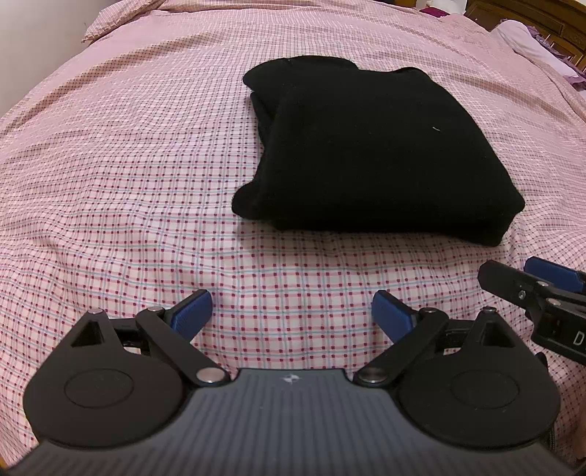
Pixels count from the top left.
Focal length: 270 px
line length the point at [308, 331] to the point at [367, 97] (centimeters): 19
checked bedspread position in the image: [128, 164]
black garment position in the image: [370, 154]
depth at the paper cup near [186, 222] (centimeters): not in frame
